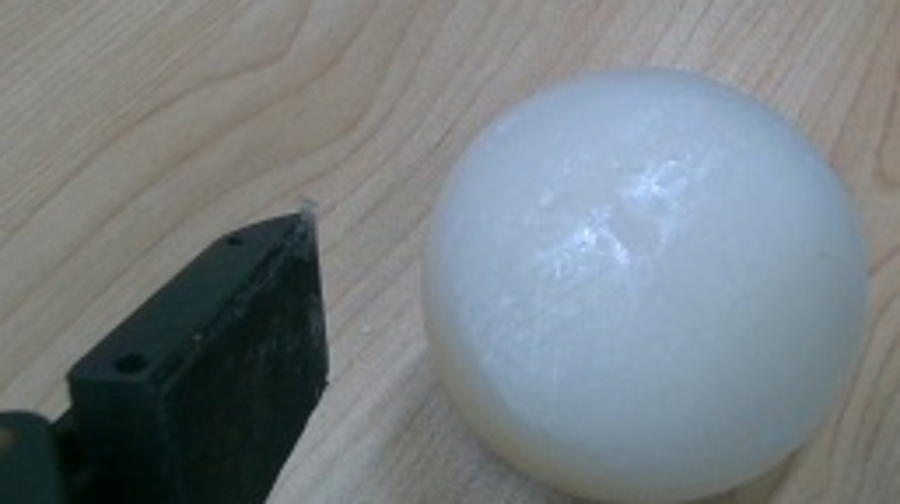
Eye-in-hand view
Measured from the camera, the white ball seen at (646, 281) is 102mm away.
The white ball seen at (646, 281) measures 62mm across.
